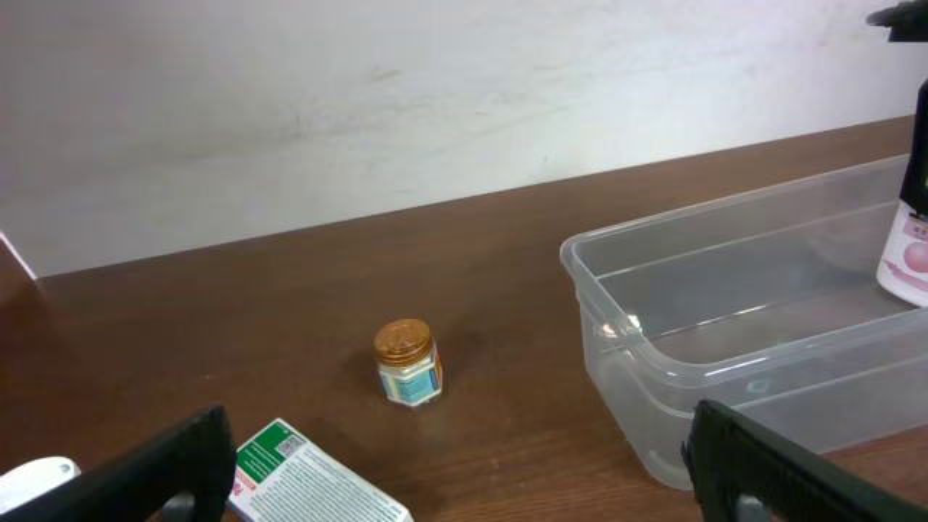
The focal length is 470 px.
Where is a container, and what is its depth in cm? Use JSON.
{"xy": [403, 342], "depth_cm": 31.4}
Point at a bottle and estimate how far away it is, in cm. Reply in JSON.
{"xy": [904, 261], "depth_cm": 32.2}
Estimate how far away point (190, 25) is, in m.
0.51
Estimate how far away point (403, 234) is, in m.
0.57
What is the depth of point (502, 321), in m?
0.40
